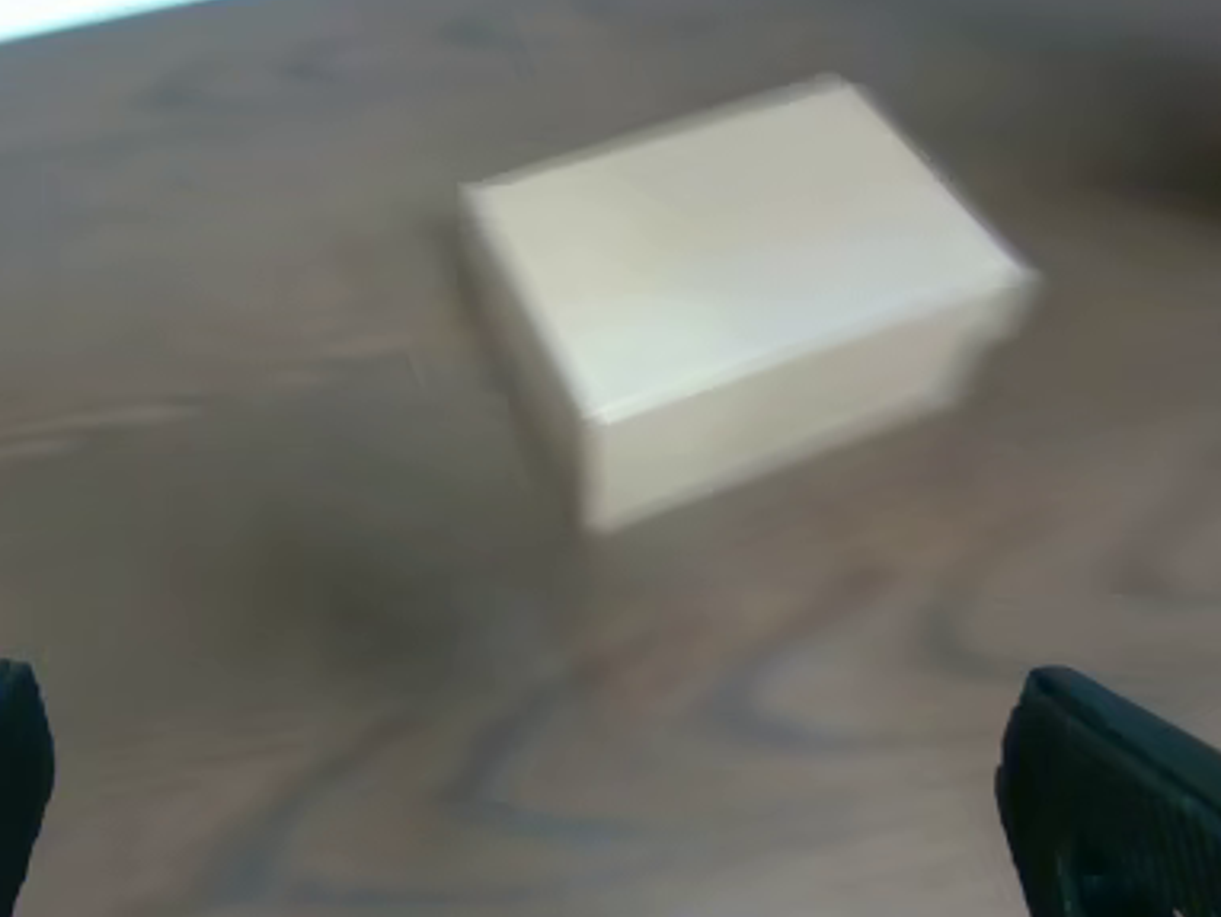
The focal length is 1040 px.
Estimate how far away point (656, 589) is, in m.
0.457
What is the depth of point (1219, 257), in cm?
55.2
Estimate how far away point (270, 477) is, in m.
0.498
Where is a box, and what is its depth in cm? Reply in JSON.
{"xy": [752, 292], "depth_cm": 42.1}
